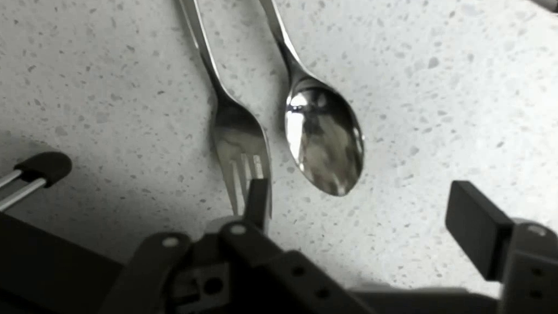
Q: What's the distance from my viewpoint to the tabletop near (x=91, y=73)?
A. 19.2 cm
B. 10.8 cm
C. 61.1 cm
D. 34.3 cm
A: A
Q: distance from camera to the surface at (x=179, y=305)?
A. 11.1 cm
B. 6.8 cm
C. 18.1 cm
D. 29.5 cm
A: A
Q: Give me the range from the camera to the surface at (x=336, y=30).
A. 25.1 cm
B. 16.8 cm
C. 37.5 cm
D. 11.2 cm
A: B
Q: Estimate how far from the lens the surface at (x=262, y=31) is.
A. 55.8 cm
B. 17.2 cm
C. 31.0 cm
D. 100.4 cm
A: B
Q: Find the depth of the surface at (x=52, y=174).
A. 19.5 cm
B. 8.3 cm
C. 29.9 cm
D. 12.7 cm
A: A
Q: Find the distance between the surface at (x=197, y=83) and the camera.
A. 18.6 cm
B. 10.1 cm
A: A
